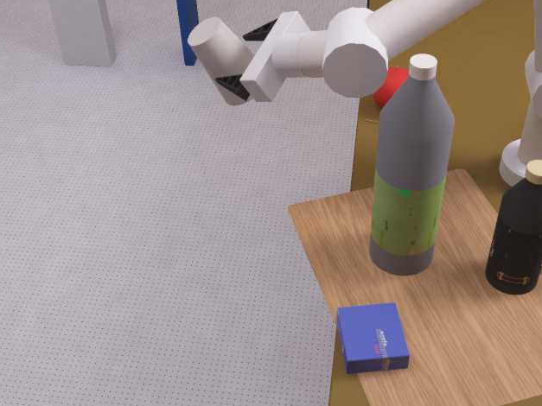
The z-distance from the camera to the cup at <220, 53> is 41.7 inches.
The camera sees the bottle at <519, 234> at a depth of 36.5 inches.
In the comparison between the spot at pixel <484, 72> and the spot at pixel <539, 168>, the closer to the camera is the spot at pixel <539, 168>.
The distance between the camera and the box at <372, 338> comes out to 36.3 inches.
